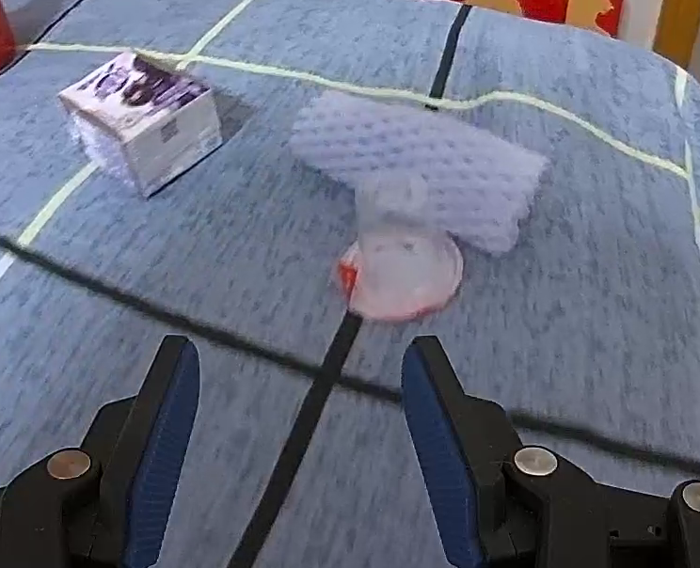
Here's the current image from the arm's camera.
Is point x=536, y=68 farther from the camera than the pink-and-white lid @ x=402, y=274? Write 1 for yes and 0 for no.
1
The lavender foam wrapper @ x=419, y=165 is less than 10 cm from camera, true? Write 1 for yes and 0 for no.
0
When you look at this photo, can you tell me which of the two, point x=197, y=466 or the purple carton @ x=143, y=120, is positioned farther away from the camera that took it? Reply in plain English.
That's the purple carton @ x=143, y=120.
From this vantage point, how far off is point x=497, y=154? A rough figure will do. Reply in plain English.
That's 21 cm.
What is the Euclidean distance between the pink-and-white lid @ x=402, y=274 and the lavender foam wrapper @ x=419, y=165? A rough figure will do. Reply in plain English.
I get 4 cm.
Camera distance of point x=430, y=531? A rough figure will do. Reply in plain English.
Roughly 16 cm from the viewpoint.
